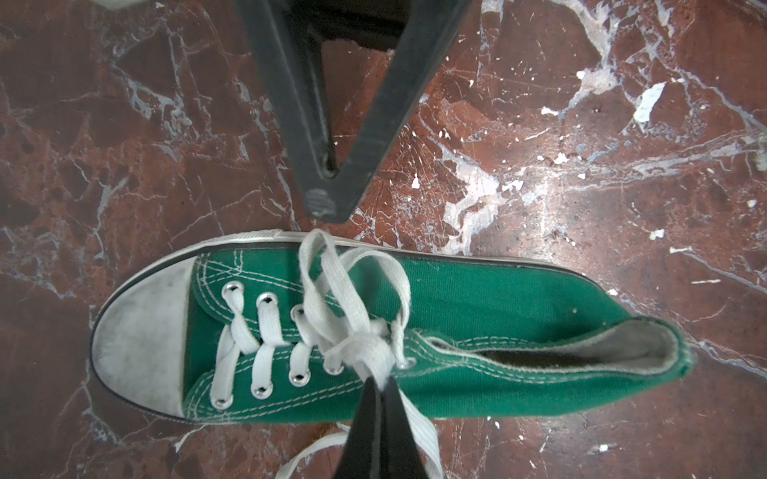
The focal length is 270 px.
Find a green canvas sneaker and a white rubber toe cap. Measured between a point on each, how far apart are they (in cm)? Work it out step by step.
Green canvas sneaker: pixel (249, 330), depth ≈ 12.2 cm
White rubber toe cap: pixel (140, 336), depth ≈ 12.5 cm
Difference across the image ≈ 5.2 cm
Depth difference = 12.5 - 12.2 = 0.3 cm
Distance = √(difference across the image² + depth difference²) = √(5.2² + 0.3²) = 5.2 cm
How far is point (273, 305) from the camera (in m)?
0.127
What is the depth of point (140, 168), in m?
0.174
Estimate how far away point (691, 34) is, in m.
0.162
